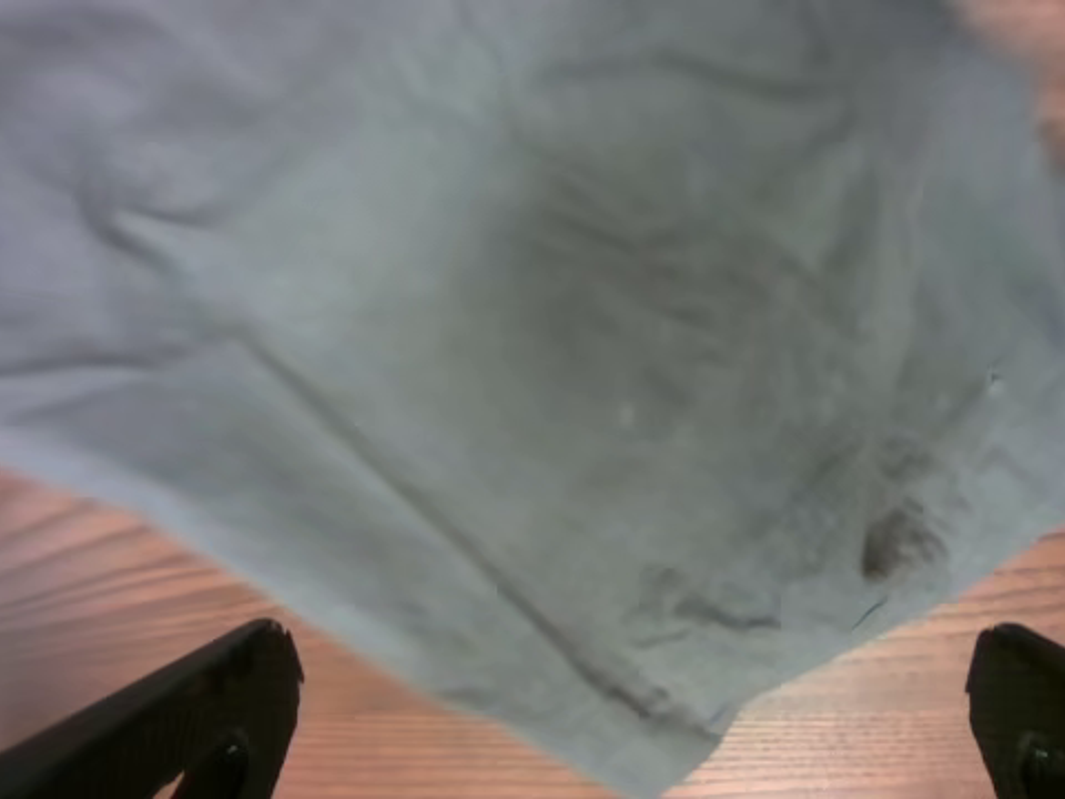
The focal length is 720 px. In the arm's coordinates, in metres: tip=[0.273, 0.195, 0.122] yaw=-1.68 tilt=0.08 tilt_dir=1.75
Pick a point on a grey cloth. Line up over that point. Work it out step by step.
Grey cloth: pixel (597, 322)
Where the gripper would land: (669, 325)
Error right in the picture ≈ -0.020 m
Error up in the picture ≈ 0.001 m
Picture right, in the arm's axes = (cos(yaw), sin(yaw)) = (cos(-1.68), sin(-1.68)) = (-0.109, -0.994)
Picture up, in the arm's axes = (-sin(yaw), cos(yaw)) = (0.994, -0.109)
Move = error right * picture right + error up * picture up = -0.020 * (-0.109, -0.994) + 0.001 * (0.994, -0.109) = (0.003, 0.020) m
Target = tip + move = (0.273, 0.195) + (0.003, 0.020) = (0.276, 0.215) m
Distance to move = sqrt(0.003^2 + 0.020^2) = 0.02022 m
Lined up before the move (within 0.02 m)? 0.02022 >= 0.02, so no
